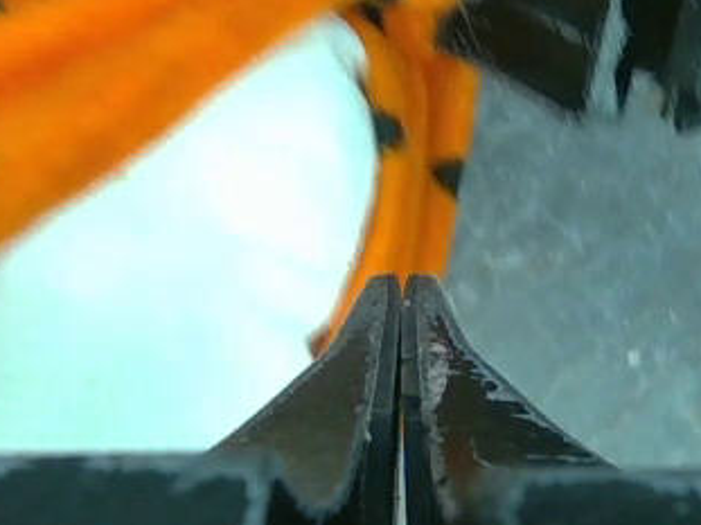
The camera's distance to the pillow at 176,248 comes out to 20.2 cm.
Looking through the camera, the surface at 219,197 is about 21.0 cm away.
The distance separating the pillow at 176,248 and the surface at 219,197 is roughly 1.7 cm.
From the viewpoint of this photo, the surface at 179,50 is 19.9 cm away.
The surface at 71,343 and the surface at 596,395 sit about 25.6 cm from each other.
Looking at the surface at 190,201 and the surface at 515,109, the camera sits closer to the surface at 190,201.
